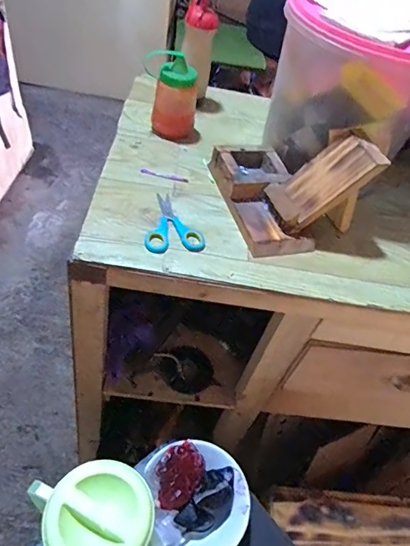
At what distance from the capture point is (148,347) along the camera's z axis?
0.796 m

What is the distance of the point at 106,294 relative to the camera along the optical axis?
59.1 cm

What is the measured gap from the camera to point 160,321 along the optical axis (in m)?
0.791

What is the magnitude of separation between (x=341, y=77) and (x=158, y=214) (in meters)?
0.303

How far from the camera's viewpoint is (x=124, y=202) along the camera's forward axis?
0.607m

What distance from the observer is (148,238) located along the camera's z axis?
566 mm

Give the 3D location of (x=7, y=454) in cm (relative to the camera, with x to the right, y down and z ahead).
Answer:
(-61.7, 56.8, 134.8)

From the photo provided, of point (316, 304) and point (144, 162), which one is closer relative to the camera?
point (316, 304)

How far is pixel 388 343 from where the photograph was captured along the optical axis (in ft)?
2.030

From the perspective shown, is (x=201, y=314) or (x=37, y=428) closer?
(x=201, y=314)

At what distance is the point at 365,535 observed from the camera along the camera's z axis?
764 mm

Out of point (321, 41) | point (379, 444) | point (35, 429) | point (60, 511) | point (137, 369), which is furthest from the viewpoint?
point (35, 429)

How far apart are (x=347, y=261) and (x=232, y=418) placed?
1.258 feet

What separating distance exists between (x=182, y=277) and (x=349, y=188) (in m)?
0.251

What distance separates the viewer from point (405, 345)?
61.5 centimetres

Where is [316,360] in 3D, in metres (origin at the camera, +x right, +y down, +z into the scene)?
(0.172, 0.135, 0.664)

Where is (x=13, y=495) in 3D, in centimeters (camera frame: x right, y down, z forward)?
(-55.3, 64.2, 124.4)

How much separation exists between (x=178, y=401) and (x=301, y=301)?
13.54 inches

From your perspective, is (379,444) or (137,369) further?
(379,444)

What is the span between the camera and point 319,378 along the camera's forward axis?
2.297ft

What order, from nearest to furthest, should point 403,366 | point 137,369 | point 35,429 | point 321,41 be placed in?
point 321,41
point 403,366
point 137,369
point 35,429

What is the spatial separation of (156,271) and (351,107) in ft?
1.141

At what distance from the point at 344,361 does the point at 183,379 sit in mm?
310
